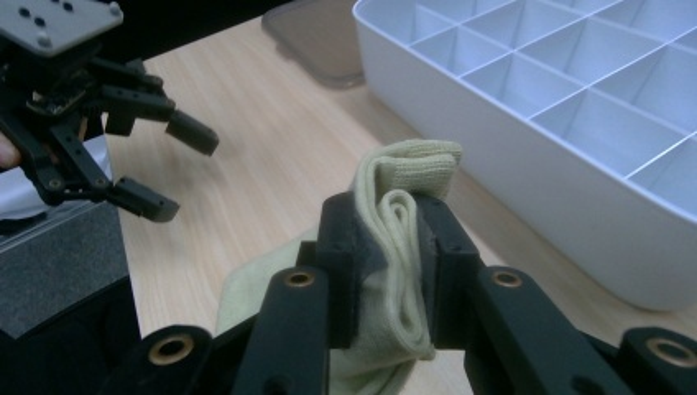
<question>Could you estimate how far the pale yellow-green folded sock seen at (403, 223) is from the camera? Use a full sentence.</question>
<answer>From the viewpoint of this photo, the pale yellow-green folded sock seen at (403, 223) is 3.5 inches away.</answer>
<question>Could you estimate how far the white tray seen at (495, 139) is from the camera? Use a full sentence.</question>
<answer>From the viewpoint of this photo, the white tray seen at (495, 139) is 8.2 inches away.</answer>
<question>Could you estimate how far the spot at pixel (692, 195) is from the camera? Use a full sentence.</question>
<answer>From the viewpoint of this photo, the spot at pixel (692, 195) is 7.9 inches away.</answer>
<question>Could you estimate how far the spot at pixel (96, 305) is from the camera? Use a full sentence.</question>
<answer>From the viewpoint of this photo, the spot at pixel (96, 305) is 14.9 inches away.</answer>
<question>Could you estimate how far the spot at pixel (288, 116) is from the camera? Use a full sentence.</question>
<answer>From the viewpoint of this photo, the spot at pixel (288, 116) is 13.5 inches away.</answer>
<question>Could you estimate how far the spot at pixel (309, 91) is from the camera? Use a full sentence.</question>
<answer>From the viewpoint of this photo, the spot at pixel (309, 91) is 14.4 inches away.</answer>
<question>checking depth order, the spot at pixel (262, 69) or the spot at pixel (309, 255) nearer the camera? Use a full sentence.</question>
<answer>The nearer to the camera, of the spot at pixel (262, 69) and the spot at pixel (309, 255), is the spot at pixel (309, 255).</answer>
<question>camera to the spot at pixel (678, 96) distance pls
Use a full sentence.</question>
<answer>The depth of the spot at pixel (678, 96) is 9.8 inches.</answer>
